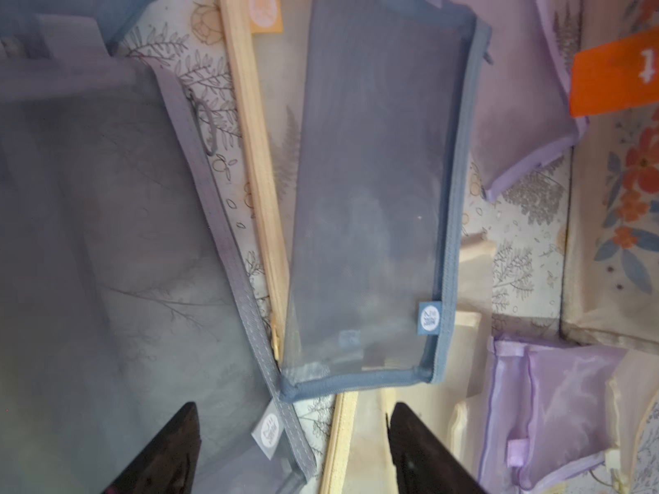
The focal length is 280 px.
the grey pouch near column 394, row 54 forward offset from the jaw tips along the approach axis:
15.5 cm.
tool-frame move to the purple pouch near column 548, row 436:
Right by 22.6 cm / down by 16.0 cm / forward by 9.1 cm.
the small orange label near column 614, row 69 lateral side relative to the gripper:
Right.
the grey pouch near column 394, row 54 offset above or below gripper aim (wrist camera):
Up by 11.7 cm.
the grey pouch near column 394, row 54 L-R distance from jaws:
Right by 6.3 cm.
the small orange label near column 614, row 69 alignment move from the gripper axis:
Right by 19.1 cm / up by 10.7 cm.
